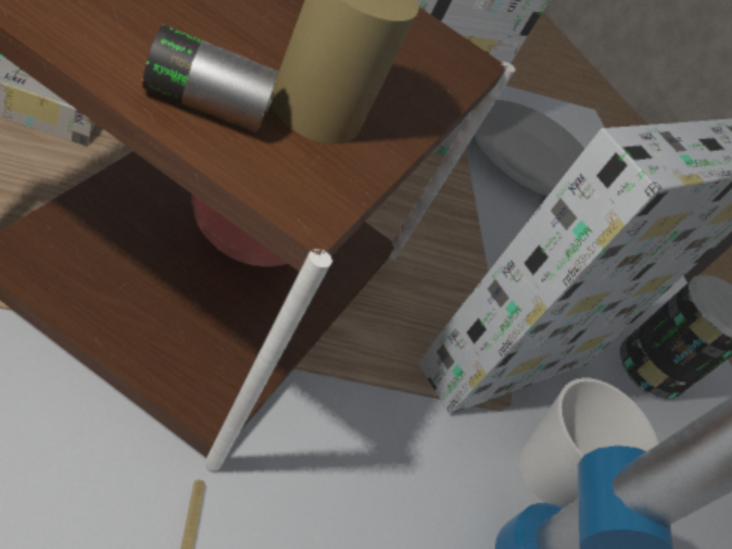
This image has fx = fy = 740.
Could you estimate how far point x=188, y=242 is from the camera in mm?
Estimated at 597mm.

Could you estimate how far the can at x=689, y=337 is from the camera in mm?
Estimated at 671mm.

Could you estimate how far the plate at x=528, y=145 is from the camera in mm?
Estimated at 936mm.

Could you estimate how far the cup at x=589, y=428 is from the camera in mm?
Estimated at 615mm.

